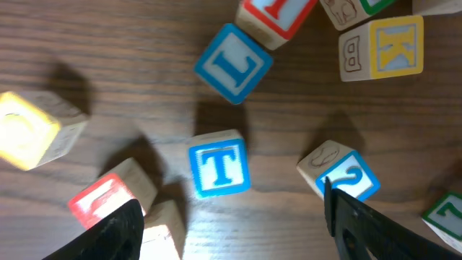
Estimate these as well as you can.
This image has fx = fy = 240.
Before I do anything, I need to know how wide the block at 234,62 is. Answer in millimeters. Somewhere near 31 mm.
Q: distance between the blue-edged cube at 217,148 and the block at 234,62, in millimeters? That's roughly 45 mm.
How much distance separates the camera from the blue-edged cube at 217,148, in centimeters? Looks like 12.5 cm.
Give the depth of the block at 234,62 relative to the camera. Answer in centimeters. The depth is 11.8 cm.
